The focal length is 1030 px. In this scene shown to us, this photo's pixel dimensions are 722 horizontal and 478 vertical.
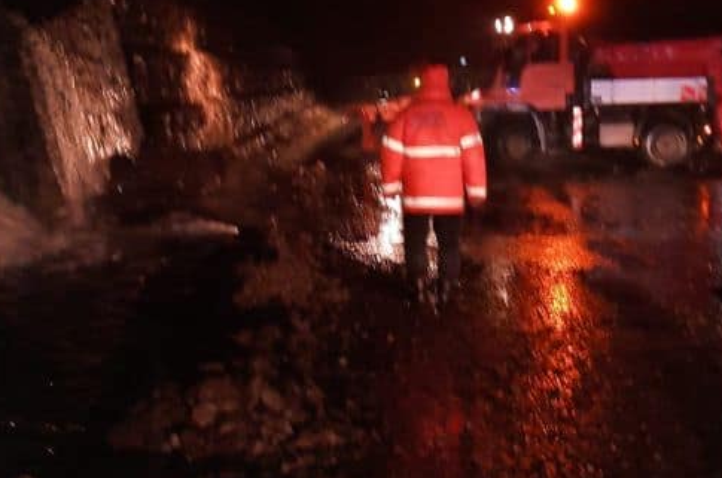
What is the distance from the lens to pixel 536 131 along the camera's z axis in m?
19.3

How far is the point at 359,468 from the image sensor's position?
509 cm

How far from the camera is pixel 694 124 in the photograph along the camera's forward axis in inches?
729

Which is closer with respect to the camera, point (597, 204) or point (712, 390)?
point (712, 390)

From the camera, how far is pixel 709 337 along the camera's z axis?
728cm

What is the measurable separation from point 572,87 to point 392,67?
132 feet

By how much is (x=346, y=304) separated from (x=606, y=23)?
3502 centimetres

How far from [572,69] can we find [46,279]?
12562 mm

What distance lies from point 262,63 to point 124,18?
38.6 feet

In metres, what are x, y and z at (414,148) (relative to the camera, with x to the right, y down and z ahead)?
(0.41, -0.70, 7.85)

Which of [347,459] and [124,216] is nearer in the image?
[347,459]

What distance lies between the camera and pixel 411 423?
566cm

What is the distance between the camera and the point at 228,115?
2142 cm

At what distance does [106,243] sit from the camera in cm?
1075

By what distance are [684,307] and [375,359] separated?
280 cm

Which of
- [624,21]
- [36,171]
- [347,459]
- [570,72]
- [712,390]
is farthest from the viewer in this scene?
[624,21]

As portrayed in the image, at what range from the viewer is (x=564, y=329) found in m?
7.51

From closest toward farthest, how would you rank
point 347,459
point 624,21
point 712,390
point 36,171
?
point 347,459 → point 712,390 → point 36,171 → point 624,21

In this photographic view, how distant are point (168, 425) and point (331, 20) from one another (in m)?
44.4

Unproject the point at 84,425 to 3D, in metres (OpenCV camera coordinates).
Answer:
(-1.51, 1.01, 5.65)

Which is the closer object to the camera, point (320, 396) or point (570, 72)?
point (320, 396)

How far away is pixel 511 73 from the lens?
1946cm

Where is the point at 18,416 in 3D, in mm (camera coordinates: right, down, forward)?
(-1909, 986, 5769)
